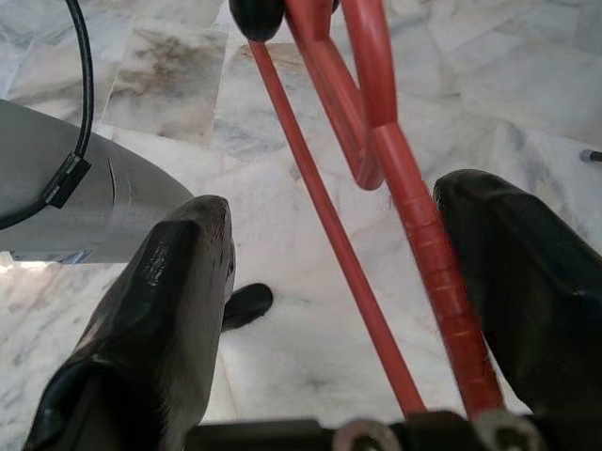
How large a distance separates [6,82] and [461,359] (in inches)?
55.29

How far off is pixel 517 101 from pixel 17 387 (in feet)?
4.267

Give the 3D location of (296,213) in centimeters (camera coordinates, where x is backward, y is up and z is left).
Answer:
(-85.4, 1.7, 1.2)

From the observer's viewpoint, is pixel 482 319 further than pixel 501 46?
No

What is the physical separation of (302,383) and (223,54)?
35.80 inches

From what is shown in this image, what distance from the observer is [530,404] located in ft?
0.211

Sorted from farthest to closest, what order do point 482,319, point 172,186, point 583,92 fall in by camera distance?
point 583,92
point 172,186
point 482,319

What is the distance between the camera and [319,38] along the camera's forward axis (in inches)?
3.92

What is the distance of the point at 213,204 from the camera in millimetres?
90

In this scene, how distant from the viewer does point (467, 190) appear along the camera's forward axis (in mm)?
79

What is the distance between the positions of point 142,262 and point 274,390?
2.316 ft

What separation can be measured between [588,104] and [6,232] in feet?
3.847

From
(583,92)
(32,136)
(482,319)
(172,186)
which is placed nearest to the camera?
(482,319)

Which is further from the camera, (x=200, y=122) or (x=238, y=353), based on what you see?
(x=200, y=122)

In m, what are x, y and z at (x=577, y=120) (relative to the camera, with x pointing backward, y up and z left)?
(-0.923, 0.245, -0.667)

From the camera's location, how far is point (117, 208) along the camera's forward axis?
259mm

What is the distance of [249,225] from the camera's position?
2.789ft

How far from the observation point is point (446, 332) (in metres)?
0.075

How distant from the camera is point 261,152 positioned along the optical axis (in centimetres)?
93.6

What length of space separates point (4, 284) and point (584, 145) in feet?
4.526

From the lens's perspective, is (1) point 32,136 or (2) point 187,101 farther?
(2) point 187,101

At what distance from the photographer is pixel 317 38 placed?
3.92 inches

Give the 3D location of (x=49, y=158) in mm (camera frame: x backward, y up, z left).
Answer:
(-223, 37, 149)
